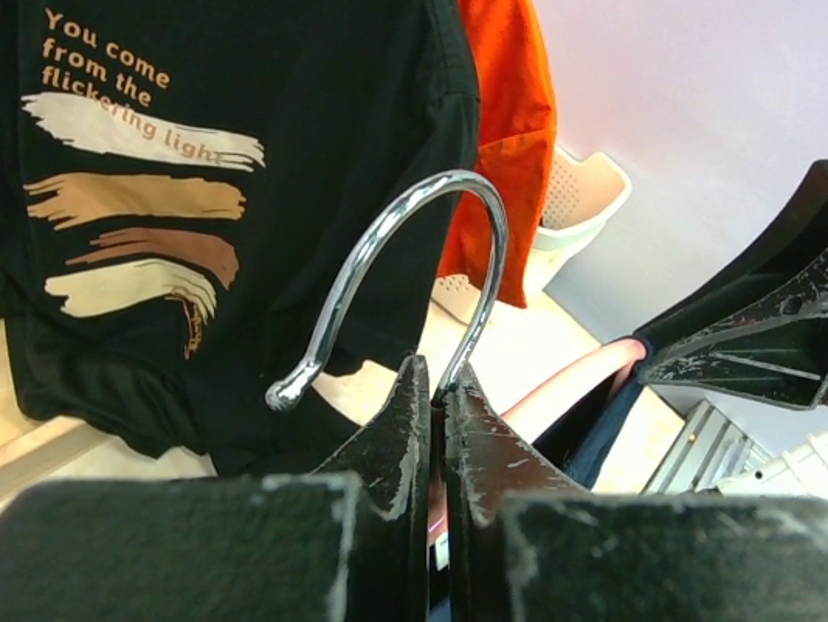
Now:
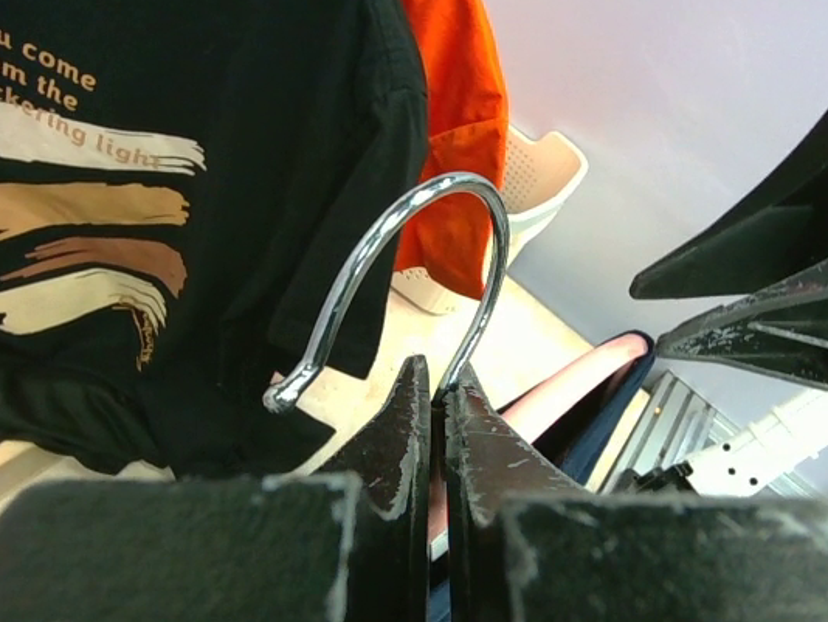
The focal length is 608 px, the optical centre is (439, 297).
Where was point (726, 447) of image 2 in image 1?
[758, 475]
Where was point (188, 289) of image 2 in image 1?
[239, 281]
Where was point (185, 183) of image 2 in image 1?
[243, 179]
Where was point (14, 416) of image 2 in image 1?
[69, 394]
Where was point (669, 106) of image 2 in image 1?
[716, 130]
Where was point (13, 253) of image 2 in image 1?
[79, 239]
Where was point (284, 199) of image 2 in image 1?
[337, 196]
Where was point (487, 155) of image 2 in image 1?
[534, 166]
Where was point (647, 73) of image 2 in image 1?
[695, 98]
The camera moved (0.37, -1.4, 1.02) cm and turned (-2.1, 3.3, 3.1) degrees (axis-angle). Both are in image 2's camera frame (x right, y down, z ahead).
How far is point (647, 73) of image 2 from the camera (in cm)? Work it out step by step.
Same point in image 1: (695, 98)
Lens distortion: small
Corrected for the turn = (695, 98) rotated by (2.1, -3.3, -3.1) degrees = (646, 65)
Shift in y = 65 - 73 = -8 px, too small to triangulate
Estimated depth: about 73.4 cm
